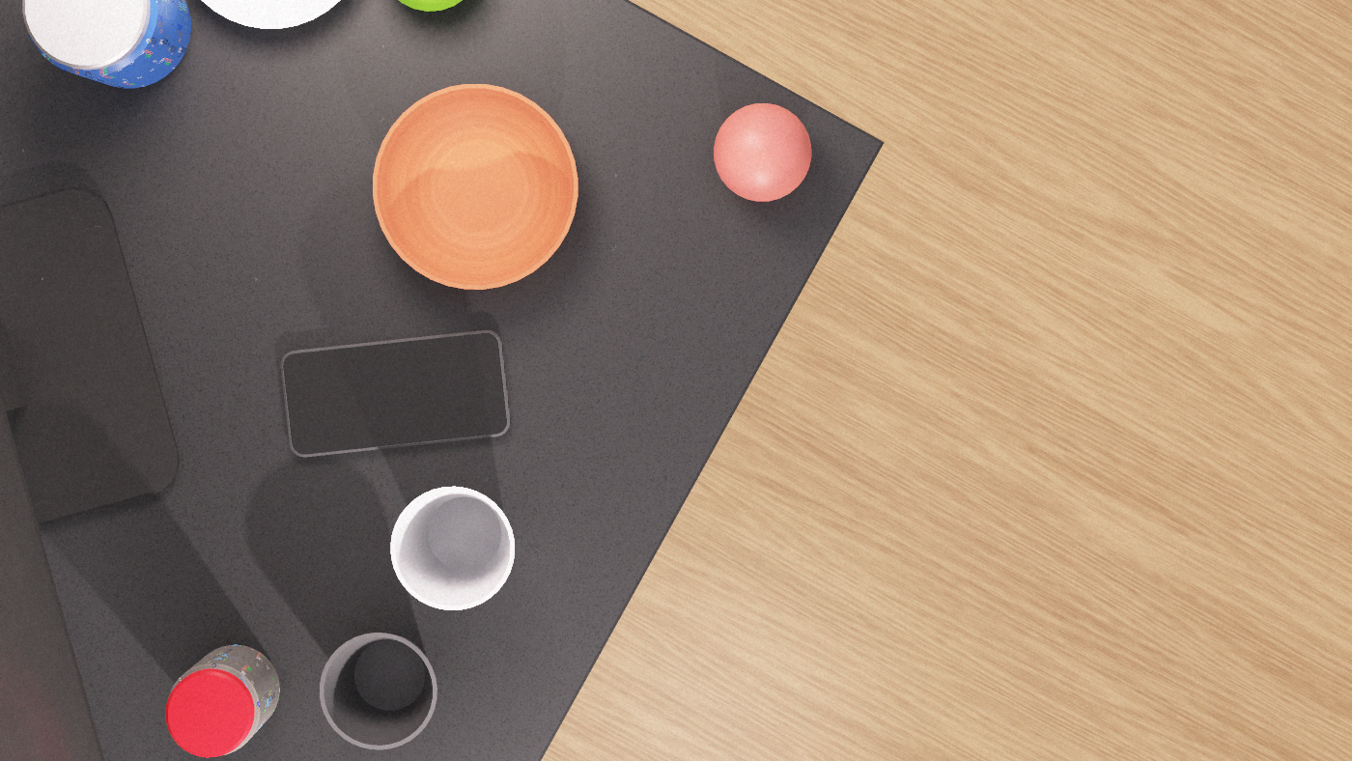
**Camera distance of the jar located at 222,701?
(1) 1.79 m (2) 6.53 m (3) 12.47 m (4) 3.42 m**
1

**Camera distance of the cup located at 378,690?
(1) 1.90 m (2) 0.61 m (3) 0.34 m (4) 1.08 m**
1

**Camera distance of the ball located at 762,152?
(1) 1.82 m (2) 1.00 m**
1

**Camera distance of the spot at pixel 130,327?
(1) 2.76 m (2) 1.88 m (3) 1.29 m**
2

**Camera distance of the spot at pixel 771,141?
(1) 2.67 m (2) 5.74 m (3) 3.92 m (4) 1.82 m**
4

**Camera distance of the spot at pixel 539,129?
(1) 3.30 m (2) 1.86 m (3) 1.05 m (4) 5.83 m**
2

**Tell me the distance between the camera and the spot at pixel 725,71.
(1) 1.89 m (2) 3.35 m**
1

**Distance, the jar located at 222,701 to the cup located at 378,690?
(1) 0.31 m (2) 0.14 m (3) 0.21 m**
2

